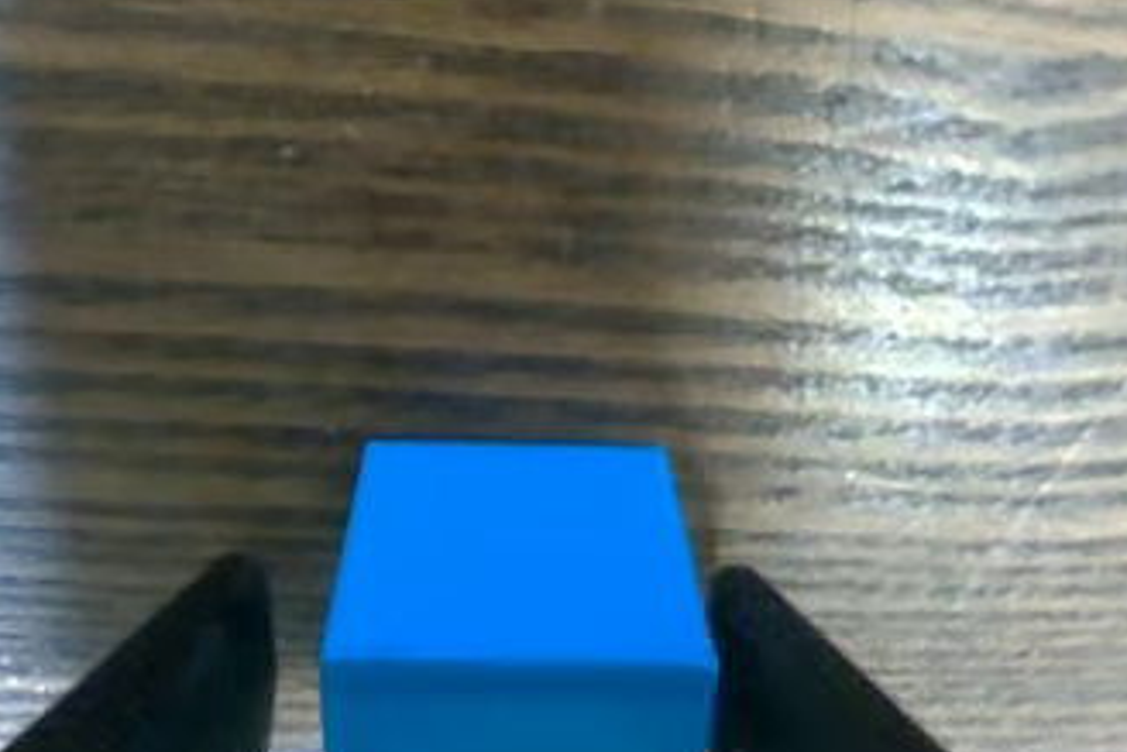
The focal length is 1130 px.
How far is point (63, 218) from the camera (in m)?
0.088
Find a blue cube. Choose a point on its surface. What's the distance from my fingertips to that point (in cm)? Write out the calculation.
Where the fingertips would meet: at (482, 625), depth ≈ 9.9 cm
Blue cube: at (520, 650), depth ≈ 7.2 cm
Forward = object depth − fingertip depth = 7.2 − 9.9 = -2.7 cm
Right of the fingertips ≈ 0.2 cm
Down from the fingertips ≈ -0.7 cm
Straight-line distance = √(forward² + right² + down²) = √((-2.7)² + 0.2² + (-0.7)²) = 2.8 cm
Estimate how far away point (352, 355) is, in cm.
9.2
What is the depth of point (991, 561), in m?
0.100
